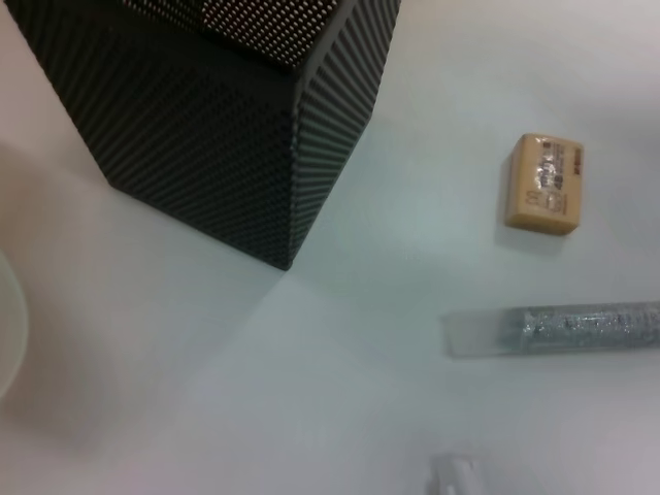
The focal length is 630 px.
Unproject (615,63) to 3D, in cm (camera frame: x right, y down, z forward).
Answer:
(11.7, -7.5, 25.3)

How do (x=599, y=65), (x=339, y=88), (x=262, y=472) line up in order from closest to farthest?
(x=339, y=88)
(x=262, y=472)
(x=599, y=65)

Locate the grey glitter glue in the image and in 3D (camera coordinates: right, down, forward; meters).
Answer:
[578, 328], at (0.082, 0.025, 0.204)

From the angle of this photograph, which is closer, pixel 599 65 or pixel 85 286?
pixel 85 286

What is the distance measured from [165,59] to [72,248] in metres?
0.106

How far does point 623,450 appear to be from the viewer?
201mm

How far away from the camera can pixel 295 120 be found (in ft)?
0.435

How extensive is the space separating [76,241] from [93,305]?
0.079 feet

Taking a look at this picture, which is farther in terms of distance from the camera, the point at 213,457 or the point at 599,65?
the point at 599,65

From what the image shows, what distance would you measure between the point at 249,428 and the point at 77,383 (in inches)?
2.20

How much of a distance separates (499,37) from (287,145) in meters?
0.154

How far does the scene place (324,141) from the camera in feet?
0.562

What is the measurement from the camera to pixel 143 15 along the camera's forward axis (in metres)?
0.126

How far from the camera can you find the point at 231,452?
0.638 feet

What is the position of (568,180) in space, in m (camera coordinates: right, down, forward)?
(0.085, -0.024, 0.218)

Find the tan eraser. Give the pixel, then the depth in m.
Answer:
[543,185], 0.217 m

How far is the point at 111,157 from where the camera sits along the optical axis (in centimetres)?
19.3

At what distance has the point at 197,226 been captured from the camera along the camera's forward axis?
215 mm

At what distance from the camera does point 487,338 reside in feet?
0.690

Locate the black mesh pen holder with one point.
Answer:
(226, 134)
